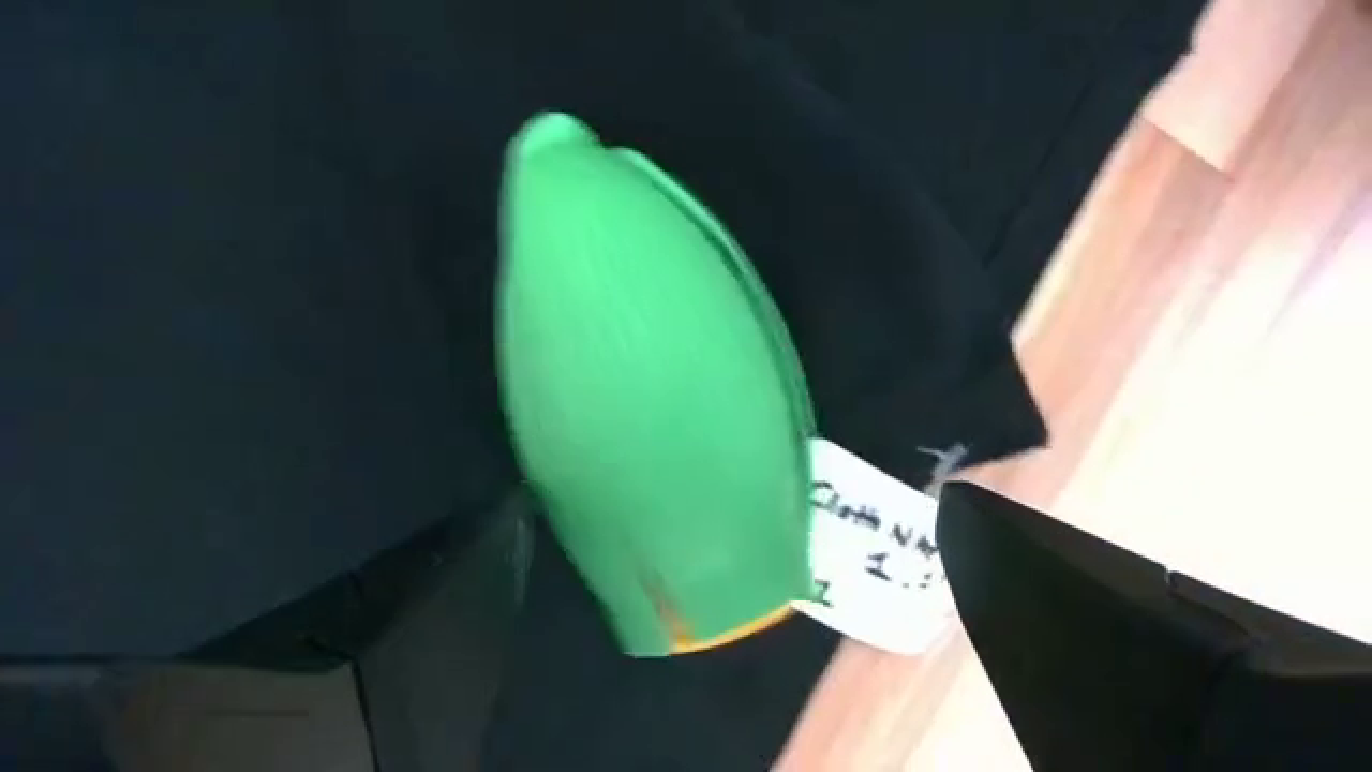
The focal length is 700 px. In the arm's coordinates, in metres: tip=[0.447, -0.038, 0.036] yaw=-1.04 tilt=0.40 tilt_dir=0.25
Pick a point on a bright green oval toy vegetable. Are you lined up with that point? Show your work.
Bright green oval toy vegetable: at (644, 462)
Where the gripper would land: (741, 508)
Offset right in the image: about -0.015 m
Offset up in the image: about 0.008 m
Image right, in the arm's axes = (cos(yaw), sin(yaw)) = (cos(-1.04), sin(-1.04)) = (0.506, -0.862)
Image up, in the arm's axes = (-sin(yaw), cos(yaw)) = (0.862, 0.506)
Move = offset right * image right + offset up * image up = -0.015 * (0.506, -0.862) + 0.008 * (0.862, 0.506) = (-0.001, 0.017) m
New position = tip + move = (0.447, -0.038) + (-0.001, 0.017) = (0.446, -0.021) m
Distance to move = sqrt((-0.001)^2 + 0.017^2) = 0.017 m
Lined up (within 0.02 m)? 0.017 < 0.02, so yes
